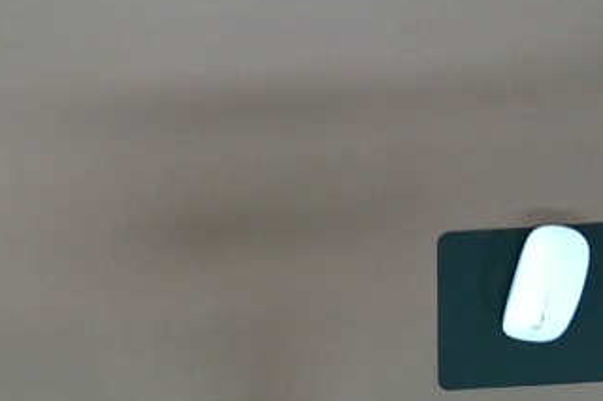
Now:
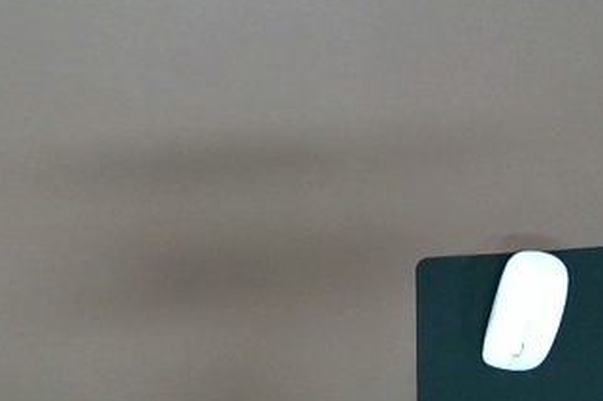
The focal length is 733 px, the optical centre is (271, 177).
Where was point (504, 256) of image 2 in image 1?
[525, 231]
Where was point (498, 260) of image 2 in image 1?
[519, 235]
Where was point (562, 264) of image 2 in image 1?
[584, 238]
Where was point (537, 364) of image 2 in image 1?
[557, 335]
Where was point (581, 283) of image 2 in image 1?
[602, 257]
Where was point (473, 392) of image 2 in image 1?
[494, 362]
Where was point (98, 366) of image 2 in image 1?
[128, 335]
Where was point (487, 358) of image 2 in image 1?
[507, 329]
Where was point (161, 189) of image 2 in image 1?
[185, 165]
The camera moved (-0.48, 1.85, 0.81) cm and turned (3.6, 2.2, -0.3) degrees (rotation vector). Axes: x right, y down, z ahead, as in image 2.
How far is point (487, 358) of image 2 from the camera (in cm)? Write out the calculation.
Match in image 1: (507, 329)
Lens distortion: small
Corrected for the turn = (507, 329) rotated by (-3.6, -2.2, 0.3) degrees = (479, 377)
Disparity in y = 377 - 358 = 19 px
Pixels from centre = 377 - 177 = 200 px
Depth = (focal length · move down - pixels from centre · move ahead) / disparity = (733 · 1.85 - 200 · 0.81) / 19 = (1356.05 - 162) / 19 = 1194.05 / 19 = 62.8 cm
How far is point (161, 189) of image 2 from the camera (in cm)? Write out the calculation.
Match in image 1: (185, 165)
Lens distortion: small
Corrected for the turn = (185, 165) rotated by (-3.6, -2.2, 0.3) degrees = (156, 211)
Disparity in y = 211 - 189 = 22 px
Pixels from centre = 211 - 177 = 34 px
Depth = (focal length · move down - pixels from centre · move ahead) / disparity = (733 · 1.85 - 34 · 0.81) / 22 = (1356.05 - 27.54) / 22 = 1328.51 / 22 = 60.4 cm
